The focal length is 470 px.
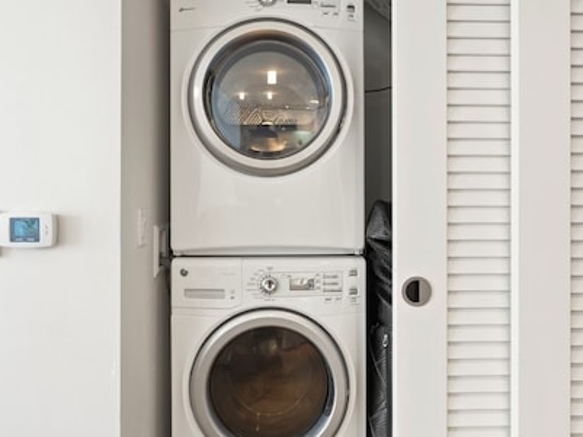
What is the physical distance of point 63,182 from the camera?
1204 millimetres

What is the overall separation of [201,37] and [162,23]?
0.83 feet

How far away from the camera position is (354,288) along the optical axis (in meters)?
1.53

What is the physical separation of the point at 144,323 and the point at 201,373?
0.24 metres

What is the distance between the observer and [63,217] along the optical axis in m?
1.21

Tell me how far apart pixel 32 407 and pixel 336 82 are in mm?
1267

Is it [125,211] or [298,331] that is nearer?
[125,211]

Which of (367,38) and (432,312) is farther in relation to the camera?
(367,38)

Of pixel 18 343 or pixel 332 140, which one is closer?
pixel 18 343

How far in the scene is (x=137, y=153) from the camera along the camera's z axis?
1.35m

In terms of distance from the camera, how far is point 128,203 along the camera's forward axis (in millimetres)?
1284

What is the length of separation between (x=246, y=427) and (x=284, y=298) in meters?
0.45

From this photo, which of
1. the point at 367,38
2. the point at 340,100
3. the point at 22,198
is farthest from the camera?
the point at 367,38

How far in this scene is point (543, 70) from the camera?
1254 millimetres

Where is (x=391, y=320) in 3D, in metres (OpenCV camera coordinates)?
(0.29, 0.30, 1.39)

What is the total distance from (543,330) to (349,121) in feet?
2.64

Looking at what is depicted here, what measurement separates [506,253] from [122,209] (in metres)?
1.04

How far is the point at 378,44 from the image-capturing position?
7.13 ft

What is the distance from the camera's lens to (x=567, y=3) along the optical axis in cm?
126

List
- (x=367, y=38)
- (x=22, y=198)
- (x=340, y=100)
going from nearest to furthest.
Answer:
(x=22, y=198) < (x=340, y=100) < (x=367, y=38)

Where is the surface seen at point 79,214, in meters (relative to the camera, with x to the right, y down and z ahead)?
(-0.56, -0.01, 1.21)

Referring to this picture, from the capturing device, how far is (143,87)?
1.41m

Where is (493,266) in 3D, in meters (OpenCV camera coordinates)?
(0.55, 0.13, 1.30)
